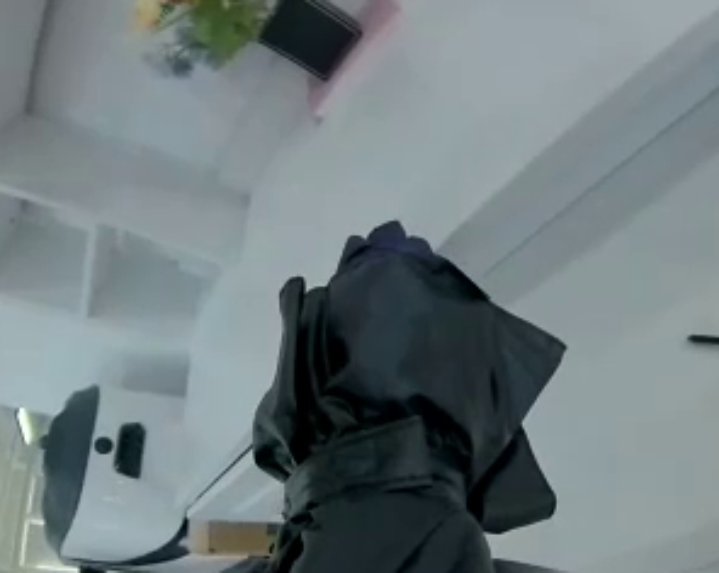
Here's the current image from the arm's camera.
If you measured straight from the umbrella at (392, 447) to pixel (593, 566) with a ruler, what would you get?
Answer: 21.2 centimeters.
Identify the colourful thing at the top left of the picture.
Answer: It looks like a bunch of flowers with green leaves.
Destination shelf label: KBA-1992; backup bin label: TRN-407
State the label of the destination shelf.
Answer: KBA-1992
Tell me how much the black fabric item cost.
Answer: The photo doesn't show any price, so I can't tell what it cost.
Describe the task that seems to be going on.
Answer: A folded black fabric item, probably an umbrella, seems to be being held or moved over a white surface.
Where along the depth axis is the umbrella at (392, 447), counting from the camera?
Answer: 8.7 centimeters.
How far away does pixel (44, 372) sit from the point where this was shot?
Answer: 112.1 centimeters.
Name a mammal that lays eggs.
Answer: The platypus is a mammal that lays eggs.
